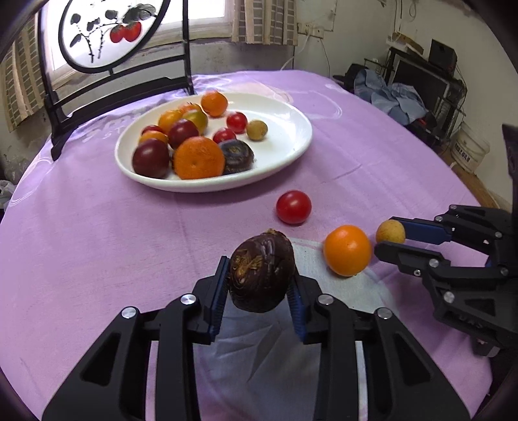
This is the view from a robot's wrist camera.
The span of the dark wrinkled fruit located at (261,271) from edge to edge is 3.2 centimetres.
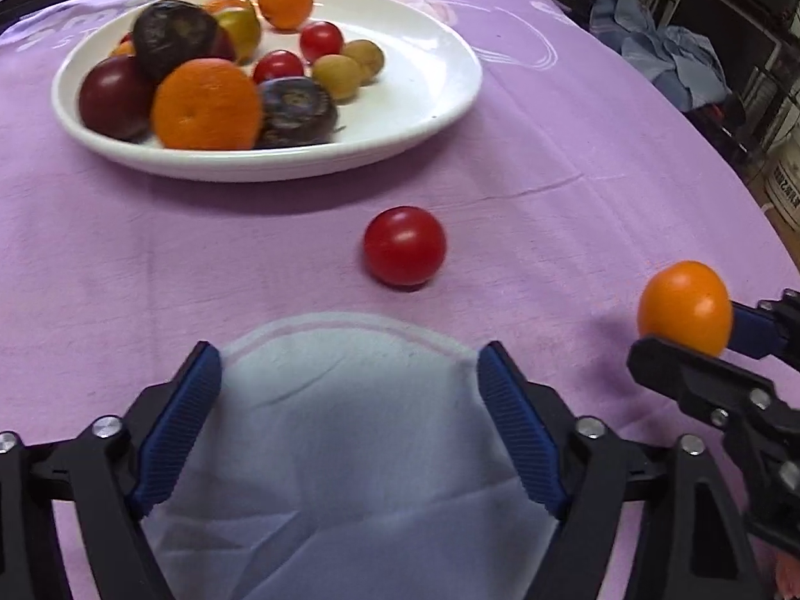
The span of the red tomato located at (404,241) from edge to edge is 2.9 centimetres.
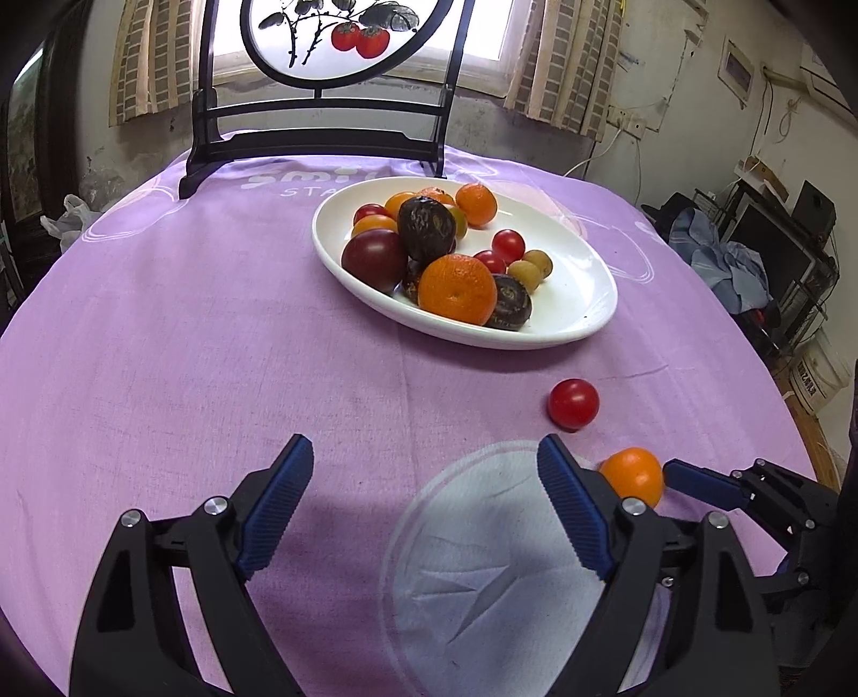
The span of the orange located at (457,286) from edge to edge is 4.2 centimetres.
